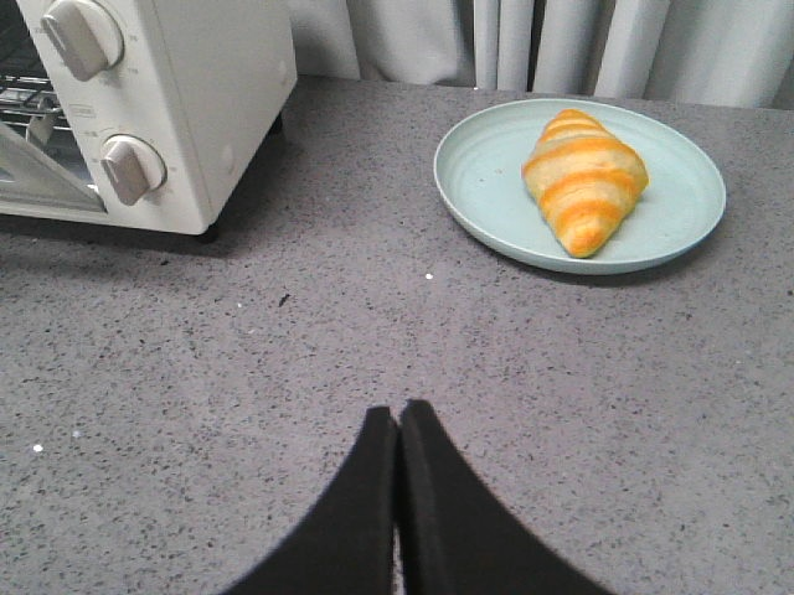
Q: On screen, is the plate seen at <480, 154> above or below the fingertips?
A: above
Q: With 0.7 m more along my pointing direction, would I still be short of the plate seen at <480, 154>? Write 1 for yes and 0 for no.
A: 0
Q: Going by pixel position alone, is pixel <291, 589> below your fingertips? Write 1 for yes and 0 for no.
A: 1
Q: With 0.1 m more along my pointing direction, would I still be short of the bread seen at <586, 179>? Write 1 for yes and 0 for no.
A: 1
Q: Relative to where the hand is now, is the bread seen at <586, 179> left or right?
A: right
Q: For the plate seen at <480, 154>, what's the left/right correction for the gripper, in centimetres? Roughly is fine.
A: 7 cm to the right
